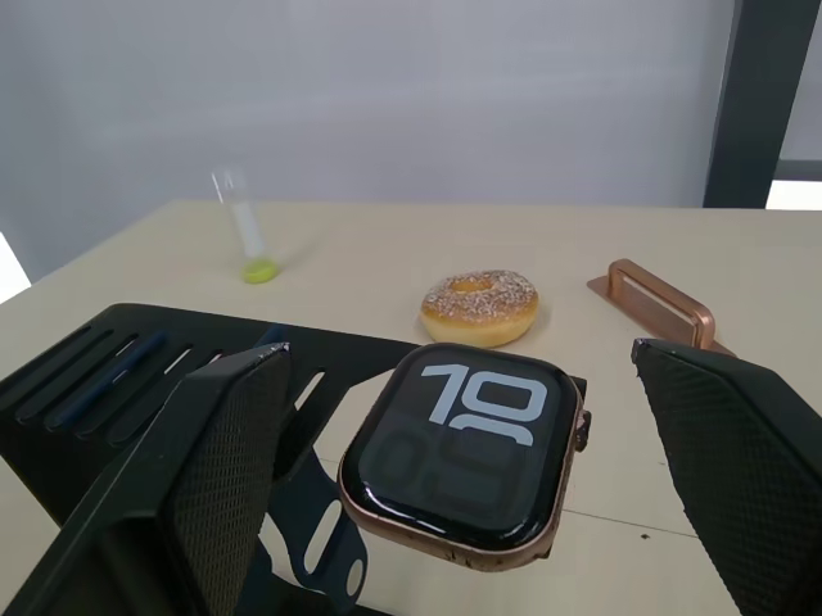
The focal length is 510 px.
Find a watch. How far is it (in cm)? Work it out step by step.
Location: (455, 467)
Opposite edges: (367, 417), (565, 484)
Apparent size = √((565 − 367)² + (484 − 417)²) = 209 px
True size ≈ 4.0 cm
Depth = focal length × true size / apparent size = 510 × 4.0 / 209 = 9.8 cm
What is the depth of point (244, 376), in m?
0.079
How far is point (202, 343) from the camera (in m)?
0.137
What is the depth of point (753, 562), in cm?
6.9
